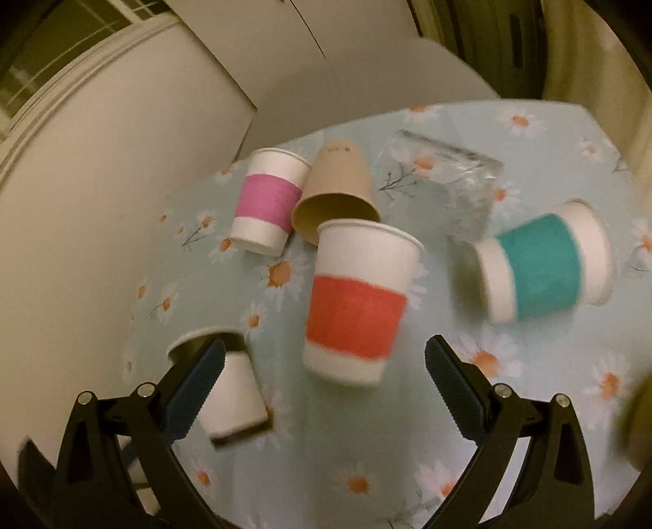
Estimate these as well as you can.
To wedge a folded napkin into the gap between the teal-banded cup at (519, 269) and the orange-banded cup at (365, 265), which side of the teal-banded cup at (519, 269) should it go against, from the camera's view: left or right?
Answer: left
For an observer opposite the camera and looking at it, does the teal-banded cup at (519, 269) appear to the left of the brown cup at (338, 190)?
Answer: yes
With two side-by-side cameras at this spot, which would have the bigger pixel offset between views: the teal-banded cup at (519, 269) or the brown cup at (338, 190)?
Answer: the teal-banded cup
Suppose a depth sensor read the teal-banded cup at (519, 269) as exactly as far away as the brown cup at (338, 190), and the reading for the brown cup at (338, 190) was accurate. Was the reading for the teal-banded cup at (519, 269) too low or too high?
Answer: too high
